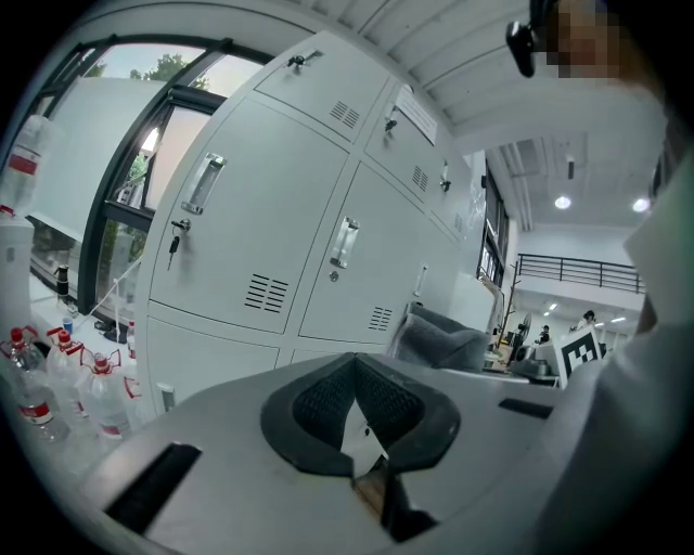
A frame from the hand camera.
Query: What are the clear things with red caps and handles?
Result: They are large plastic bottles.
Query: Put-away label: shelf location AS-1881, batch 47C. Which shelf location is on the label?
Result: AS-1881
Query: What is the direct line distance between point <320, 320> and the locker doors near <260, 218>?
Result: 0.235 m.
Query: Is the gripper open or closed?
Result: Partly open, with the tips touching or nearly so.
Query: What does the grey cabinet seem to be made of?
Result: It seems to be made of painted metal.
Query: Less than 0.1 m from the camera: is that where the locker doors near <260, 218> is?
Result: No.
